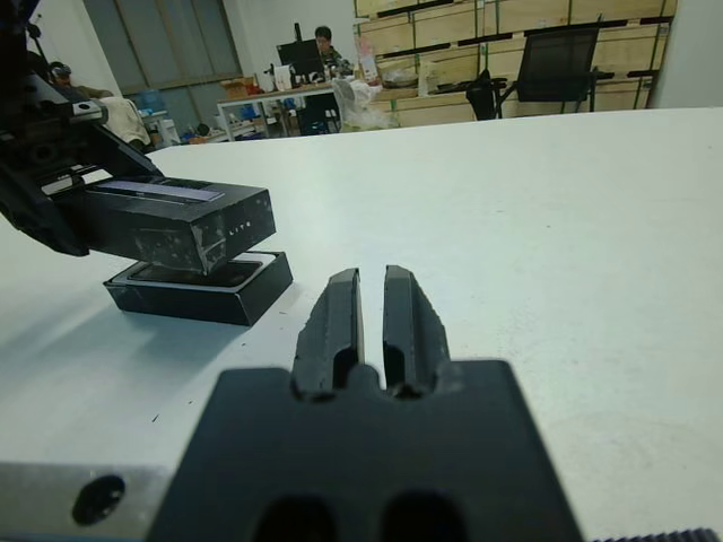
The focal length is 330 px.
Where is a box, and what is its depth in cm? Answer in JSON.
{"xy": [227, 302], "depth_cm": 18.3}
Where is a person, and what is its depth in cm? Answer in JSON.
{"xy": [327, 45], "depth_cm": 347.3}
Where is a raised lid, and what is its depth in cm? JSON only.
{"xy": [182, 223], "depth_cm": 15.6}
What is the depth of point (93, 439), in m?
0.137
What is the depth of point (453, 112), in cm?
250.4
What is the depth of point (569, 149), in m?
0.383
